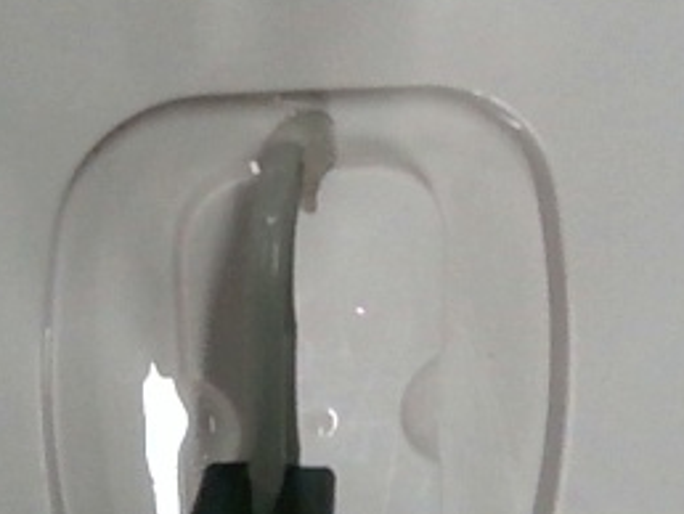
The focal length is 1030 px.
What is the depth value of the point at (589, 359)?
Roughly 22.7 centimetres from the viewpoint.

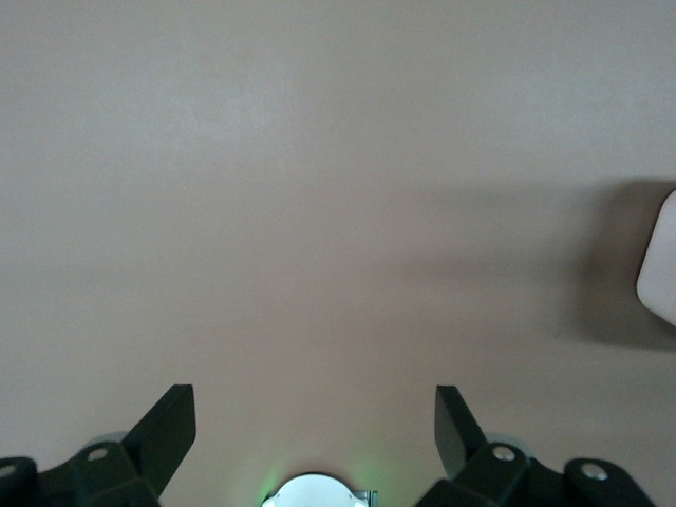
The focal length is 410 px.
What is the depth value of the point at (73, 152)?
Roughly 58.1 centimetres from the viewpoint.

